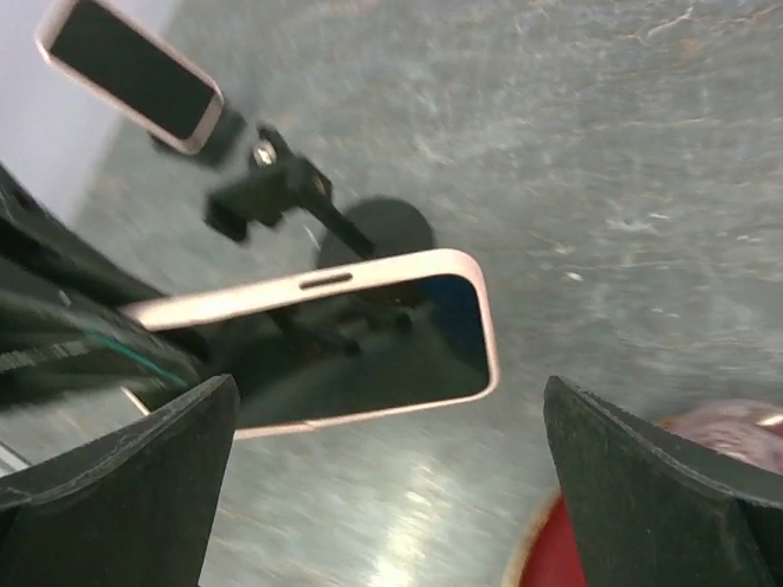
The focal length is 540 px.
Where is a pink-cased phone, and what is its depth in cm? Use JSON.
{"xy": [45, 36], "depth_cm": 45.3}
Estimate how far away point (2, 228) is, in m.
0.181
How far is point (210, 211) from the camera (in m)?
0.319
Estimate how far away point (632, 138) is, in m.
0.433
